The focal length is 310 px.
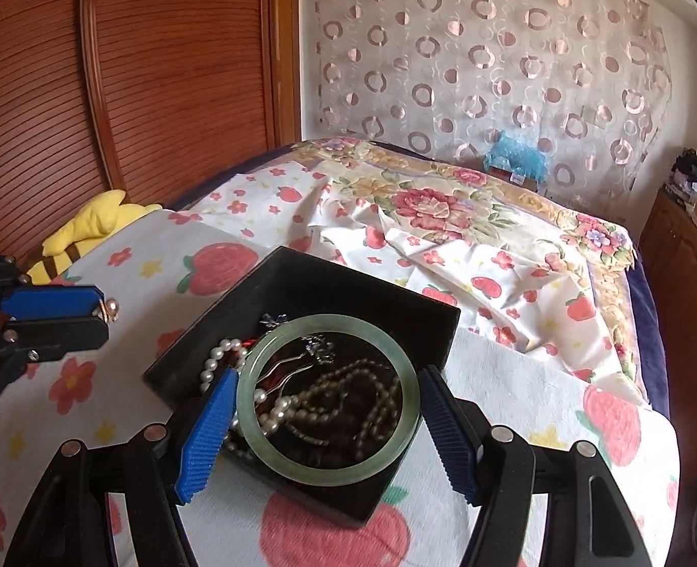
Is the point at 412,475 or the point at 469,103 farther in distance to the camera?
the point at 469,103

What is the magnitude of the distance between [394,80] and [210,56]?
1.244 metres

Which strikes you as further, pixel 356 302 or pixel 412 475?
pixel 356 302

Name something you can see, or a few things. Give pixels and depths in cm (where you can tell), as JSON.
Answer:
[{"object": "open black rectangular jewelry box", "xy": [424, 328], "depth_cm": 17.7}, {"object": "pale green jade bangle", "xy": [328, 399]}]

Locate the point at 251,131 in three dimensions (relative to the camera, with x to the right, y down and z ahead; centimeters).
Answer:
(-37.0, -59.6, 107.6)

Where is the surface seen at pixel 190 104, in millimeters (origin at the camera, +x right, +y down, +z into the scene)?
(-492, -575, 785)

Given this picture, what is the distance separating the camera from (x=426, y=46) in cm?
139.5

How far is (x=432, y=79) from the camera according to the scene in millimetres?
1513

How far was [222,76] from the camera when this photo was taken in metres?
0.837

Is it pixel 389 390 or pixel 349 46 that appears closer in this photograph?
pixel 389 390

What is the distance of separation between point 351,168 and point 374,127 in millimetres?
992

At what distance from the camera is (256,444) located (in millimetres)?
100

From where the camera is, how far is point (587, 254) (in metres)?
0.818

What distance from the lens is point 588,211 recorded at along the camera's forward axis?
142.8 cm

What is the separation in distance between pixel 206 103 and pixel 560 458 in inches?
44.80

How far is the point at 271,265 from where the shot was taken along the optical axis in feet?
0.666

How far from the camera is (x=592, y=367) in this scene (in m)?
0.413

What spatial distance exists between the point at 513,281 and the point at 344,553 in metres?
0.714
